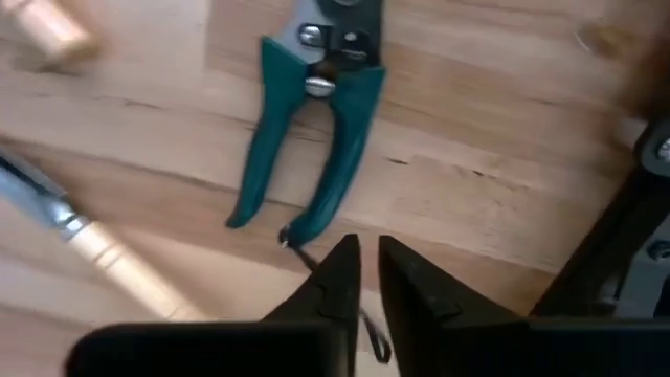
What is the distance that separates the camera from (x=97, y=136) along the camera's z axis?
173 millimetres

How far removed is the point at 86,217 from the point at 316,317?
0.190 metres

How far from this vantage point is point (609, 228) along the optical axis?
167 millimetres

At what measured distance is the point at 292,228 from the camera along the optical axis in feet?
0.585

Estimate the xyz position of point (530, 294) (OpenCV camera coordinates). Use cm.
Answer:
(11.3, 6.2, 20.2)

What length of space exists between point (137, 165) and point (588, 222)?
23.9 cm

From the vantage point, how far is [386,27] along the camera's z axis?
0.466 feet

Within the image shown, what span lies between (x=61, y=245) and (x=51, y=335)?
9.1 cm

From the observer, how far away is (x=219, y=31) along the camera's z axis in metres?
0.147

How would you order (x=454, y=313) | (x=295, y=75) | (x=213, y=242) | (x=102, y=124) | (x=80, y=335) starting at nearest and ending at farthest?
(x=454, y=313)
(x=295, y=75)
(x=102, y=124)
(x=213, y=242)
(x=80, y=335)

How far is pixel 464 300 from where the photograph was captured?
6.6cm

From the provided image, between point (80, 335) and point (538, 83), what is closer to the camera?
point (538, 83)

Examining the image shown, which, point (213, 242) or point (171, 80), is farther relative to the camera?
point (213, 242)

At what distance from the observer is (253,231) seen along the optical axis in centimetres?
19.4

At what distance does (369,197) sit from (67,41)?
149mm

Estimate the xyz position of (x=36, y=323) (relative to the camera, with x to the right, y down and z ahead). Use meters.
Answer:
(-0.217, 0.094, 0.240)

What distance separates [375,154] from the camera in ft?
0.556
